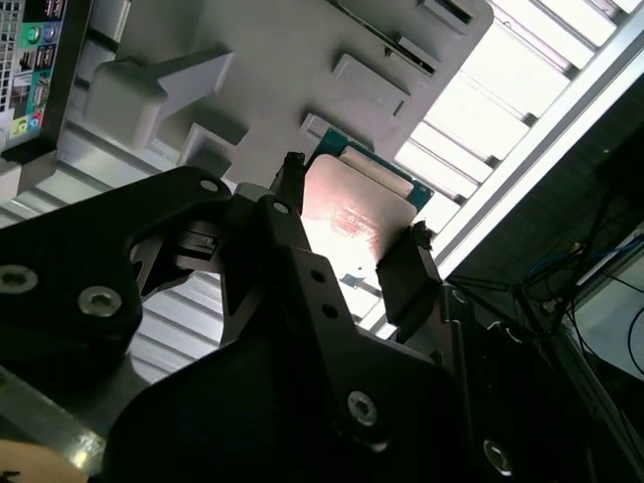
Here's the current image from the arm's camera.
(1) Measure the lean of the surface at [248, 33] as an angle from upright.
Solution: 90 degrees
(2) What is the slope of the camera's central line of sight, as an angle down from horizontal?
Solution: 59 degrees
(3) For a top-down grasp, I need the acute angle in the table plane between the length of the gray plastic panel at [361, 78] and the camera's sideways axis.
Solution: 33 degrees
